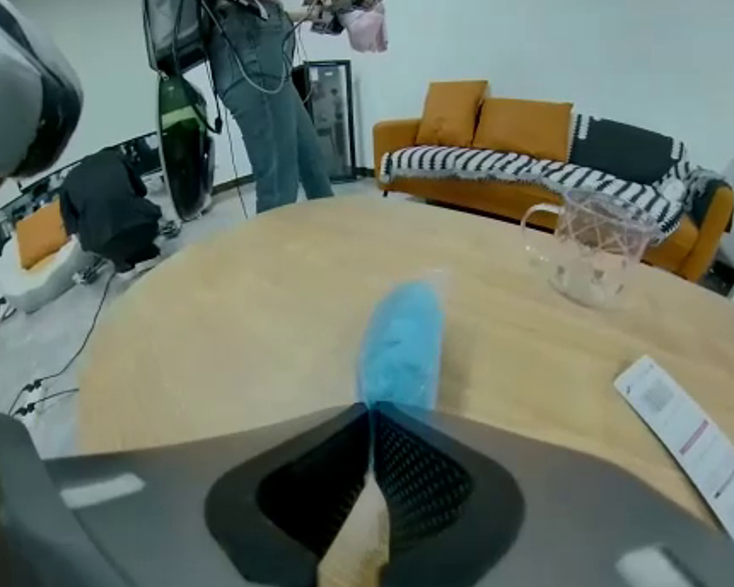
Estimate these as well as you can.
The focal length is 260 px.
[request] Nearer to camera: the blue wrapper at (x=401, y=335), or pixel (x=381, y=43)?
[reply] the blue wrapper at (x=401, y=335)
[request] Tell me how far into the scene pixel (x=589, y=106) sits, measured from the camera. (in cm)
[reply] 96.2 cm
[request] Checking: how far is the blue wrapper at (x=401, y=335) from pixel (x=470, y=113), in cm?
[reply] 168.7 cm
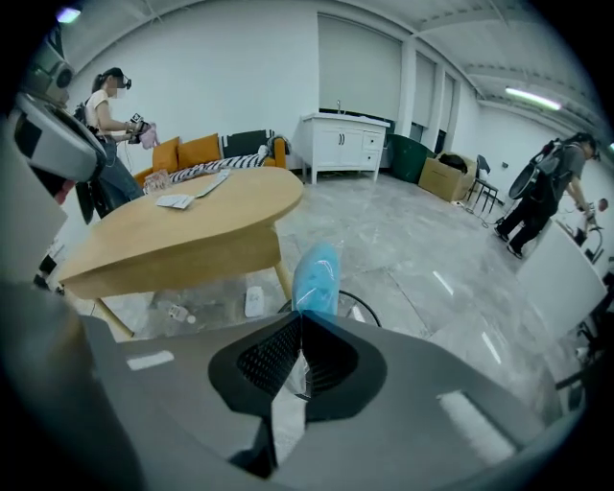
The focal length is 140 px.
[request] Nearer to camera: pixel (x=219, y=189), or the blue bag at (x=316, y=272)?
[reply] the blue bag at (x=316, y=272)
[request] Tell me how far into the scene pixel (x=241, y=247) sits, measured from the camera. (in cm)
[reply] 25.5 cm
[request] Checking: how far is pixel (x=383, y=123) from the blue bag at (x=316, y=272), in cm?
[reply] 216.8 cm
